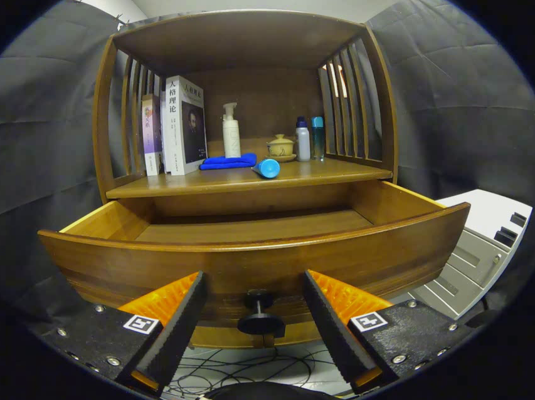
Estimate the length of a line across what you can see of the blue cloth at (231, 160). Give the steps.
True size ~ 13.4 cm
Opposite edges: (203, 163), (256, 159)
Size in pixels = sqrt((256 - 203)**2 + (163 - 159)**2) = 53 px
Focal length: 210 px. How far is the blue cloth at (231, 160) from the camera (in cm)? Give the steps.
Distance from the camera = focal length * true size / size in pixels = 210 * 13.4 / 53 = 53.1 cm
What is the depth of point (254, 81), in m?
0.586
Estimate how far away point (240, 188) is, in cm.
31.7
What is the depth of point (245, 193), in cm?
46.6
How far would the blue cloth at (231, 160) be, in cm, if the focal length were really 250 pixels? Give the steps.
Distance from the camera = focal length * true size / size in pixels = 250 * 13.4 / 53 = 63.2 cm
